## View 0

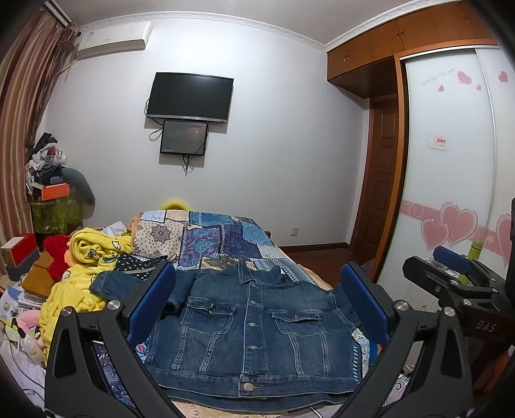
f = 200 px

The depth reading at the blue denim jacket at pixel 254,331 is 0.376m.
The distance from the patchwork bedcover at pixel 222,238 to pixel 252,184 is 1.067m.
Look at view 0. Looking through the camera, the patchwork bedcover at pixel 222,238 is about 0.903m away.
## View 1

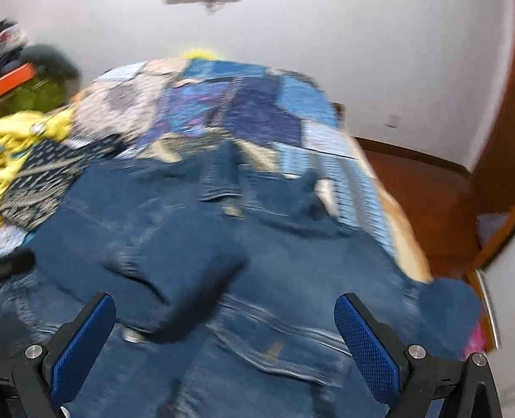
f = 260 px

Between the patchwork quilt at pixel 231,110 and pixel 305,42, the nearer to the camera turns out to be the patchwork quilt at pixel 231,110.
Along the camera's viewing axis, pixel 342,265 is 0.296m out.
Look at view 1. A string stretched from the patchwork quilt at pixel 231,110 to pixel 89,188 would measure 0.361m.
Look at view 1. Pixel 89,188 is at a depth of 0.331m.
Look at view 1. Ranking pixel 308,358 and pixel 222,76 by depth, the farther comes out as pixel 222,76.
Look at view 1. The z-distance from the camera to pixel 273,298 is 0.260m.
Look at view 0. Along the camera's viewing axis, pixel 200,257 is 0.777m out.
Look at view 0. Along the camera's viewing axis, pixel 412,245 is 1.019m out.
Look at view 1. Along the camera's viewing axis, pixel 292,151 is 0.552m out.
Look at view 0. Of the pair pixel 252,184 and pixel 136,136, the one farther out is pixel 252,184.
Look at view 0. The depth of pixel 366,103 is 2.063m.
